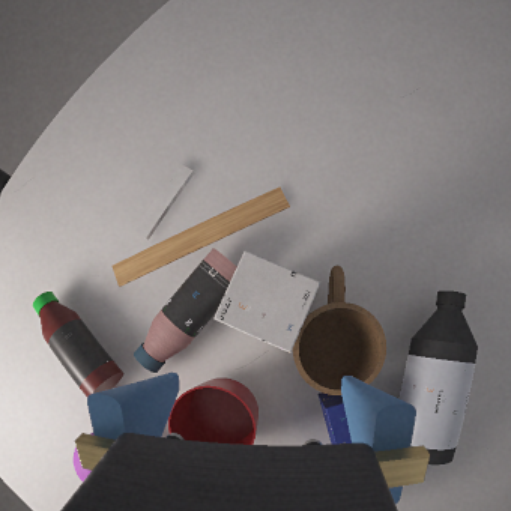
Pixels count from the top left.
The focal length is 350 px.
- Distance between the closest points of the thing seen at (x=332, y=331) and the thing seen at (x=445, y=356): 3.5 cm
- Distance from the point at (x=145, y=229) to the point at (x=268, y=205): 13.7 cm
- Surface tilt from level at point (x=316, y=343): 0°
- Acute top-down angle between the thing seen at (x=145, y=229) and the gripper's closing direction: 59°
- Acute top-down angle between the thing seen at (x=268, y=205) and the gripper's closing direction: 26°
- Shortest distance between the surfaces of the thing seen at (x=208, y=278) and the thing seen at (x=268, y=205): 1.6 cm
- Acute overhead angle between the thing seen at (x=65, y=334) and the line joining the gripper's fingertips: 43°
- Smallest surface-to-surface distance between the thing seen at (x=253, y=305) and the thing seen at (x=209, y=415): 5.5 cm
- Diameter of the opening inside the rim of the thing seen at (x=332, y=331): 6.8 cm
